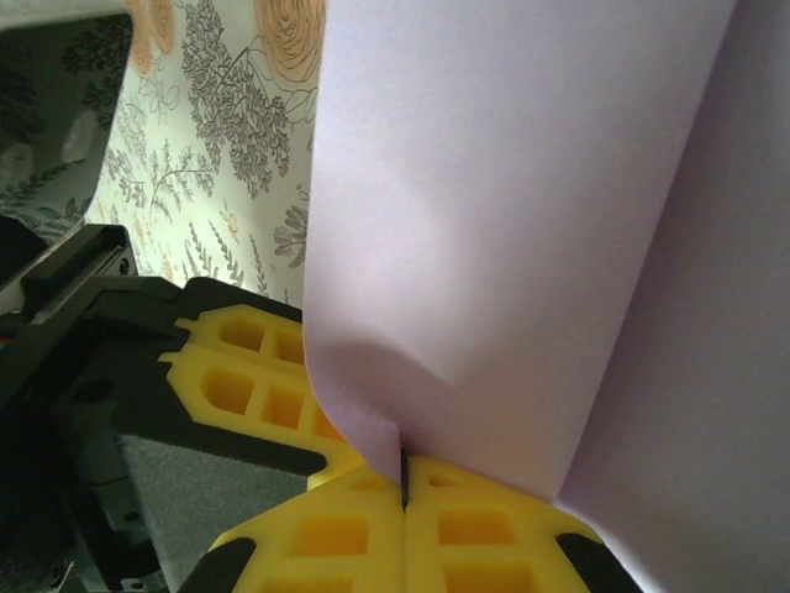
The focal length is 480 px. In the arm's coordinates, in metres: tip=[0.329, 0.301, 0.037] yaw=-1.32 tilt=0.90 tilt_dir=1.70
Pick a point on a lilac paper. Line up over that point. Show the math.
Lilac paper: at (500, 138)
Spot straight below the gripper: (487, 432)
Error right in the image: about 0.020 m
Error up in the image: about 0.063 m
Image right, in the arm's axes = (cos(yaw), sin(yaw)) = (cos(-1.32), sin(-1.32)) = (0.248, -0.969)
Image up, in the arm's axes = (-sin(yaw), cos(yaw)) = (0.969, 0.248)
Move = error right * image right + error up * image up = 0.020 * (0.248, -0.969) + 0.063 * (0.969, 0.248) = (0.066, -0.004) m
New position = tip + move = (0.329, 0.301) + (0.066, -0.004) = (0.395, 0.297) m
Distance to move = sqrt(0.066^2 + (-0.004)^2) = 0.066 m
Lined up before the move (within 0.02 m)? 0.066 >= 0.02, so no
